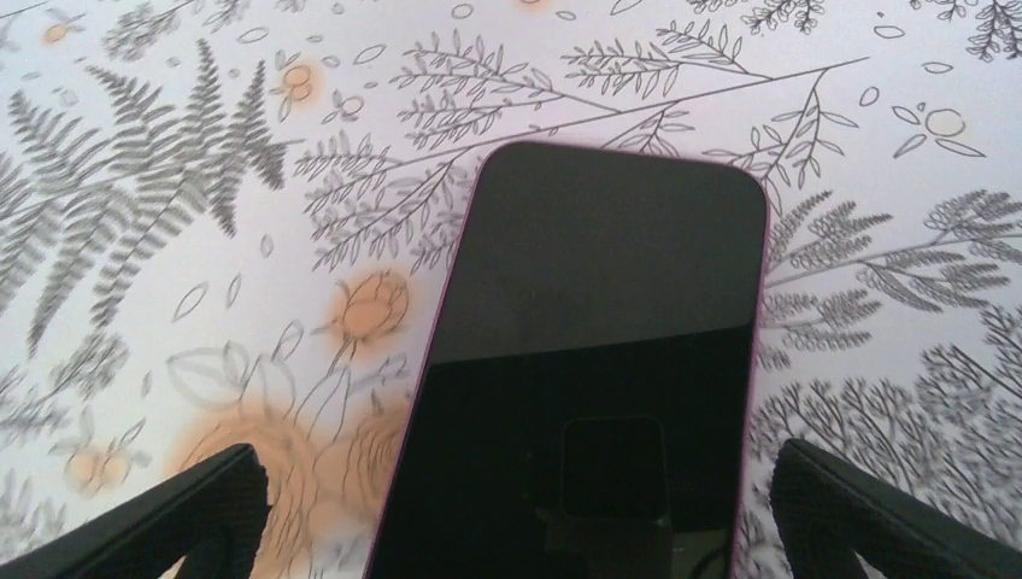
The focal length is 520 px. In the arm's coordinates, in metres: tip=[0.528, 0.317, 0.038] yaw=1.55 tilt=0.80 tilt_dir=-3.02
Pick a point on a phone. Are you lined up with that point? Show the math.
Phone: at (569, 475)
Spot straight below the gripper: (534, 478)
Gap right in the image ≈ 0.007 m
Gap up in the image ≈ 0.000 m
Image right, in the arm's axes = (cos(yaw), sin(yaw)) = (cos(1.55), sin(1.55)) = (0.021, 1.000)
Image up, in the arm's axes = (-sin(yaw), cos(yaw)) = (-1.000, 0.021)
Move = gap right × image right + gap up × image up = 0.007 × (0.021, 1.000) + 0.000 × (-1.000, 0.021) = (0.000, 0.007) m
Target = tip + move = (0.528, 0.317) + (0.000, 0.007) = (0.528, 0.324) m
Distance to move = √(0.000² + 0.007²) = 0.007 m
Lined up (within 0.02 m)? 0.007 < 0.02, so yes
